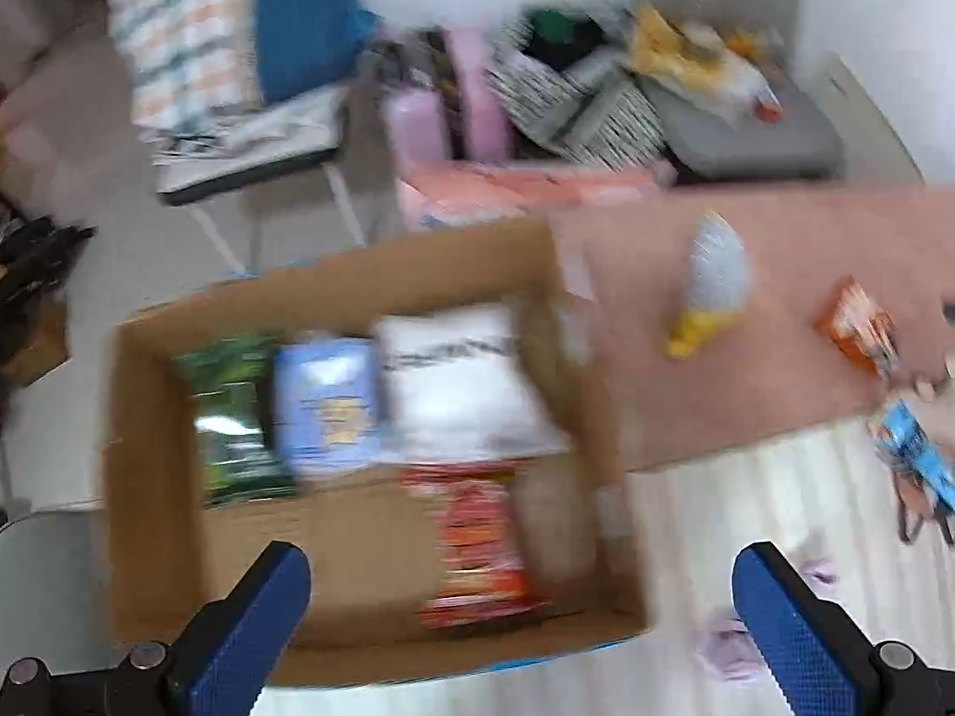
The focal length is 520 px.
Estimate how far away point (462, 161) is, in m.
0.908
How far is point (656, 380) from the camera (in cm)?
38.4
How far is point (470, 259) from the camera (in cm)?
32.5
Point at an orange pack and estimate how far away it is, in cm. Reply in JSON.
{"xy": [857, 323], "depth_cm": 35.8}
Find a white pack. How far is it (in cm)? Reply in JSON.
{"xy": [461, 382], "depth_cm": 31.8}
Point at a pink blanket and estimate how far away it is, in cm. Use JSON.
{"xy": [811, 294], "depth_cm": 40.6}
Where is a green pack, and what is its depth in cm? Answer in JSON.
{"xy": [233, 416], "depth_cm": 32.6}
